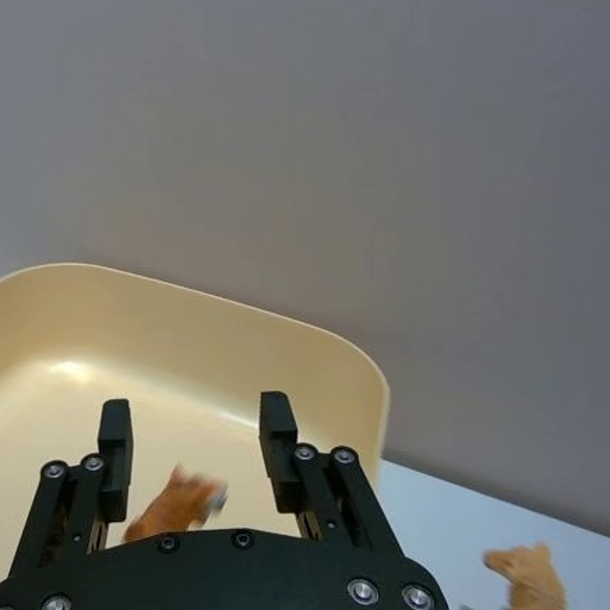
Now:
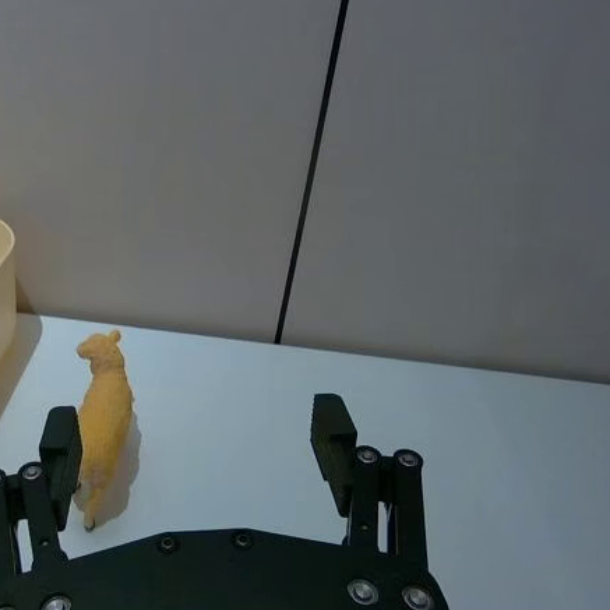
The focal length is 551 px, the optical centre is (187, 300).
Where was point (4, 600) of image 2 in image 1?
on the gripper
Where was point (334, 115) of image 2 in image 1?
out of view
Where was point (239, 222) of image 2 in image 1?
out of view
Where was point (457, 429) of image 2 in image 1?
out of view
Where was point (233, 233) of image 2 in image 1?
out of view
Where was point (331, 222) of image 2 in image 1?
out of view
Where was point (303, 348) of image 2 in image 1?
out of view
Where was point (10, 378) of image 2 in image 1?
hidden
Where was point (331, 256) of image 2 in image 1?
out of view
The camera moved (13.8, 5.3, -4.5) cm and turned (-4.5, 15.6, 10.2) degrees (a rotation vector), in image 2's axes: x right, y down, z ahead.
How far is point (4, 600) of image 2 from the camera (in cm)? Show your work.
Same point in image 1: it moves with the camera, so can't triangulate
Depth by eye ≈ 10.3 cm
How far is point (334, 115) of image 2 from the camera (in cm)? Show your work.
Same point in image 1: out of view, so can't triangulate
Depth by eye ≈ 34.9 cm
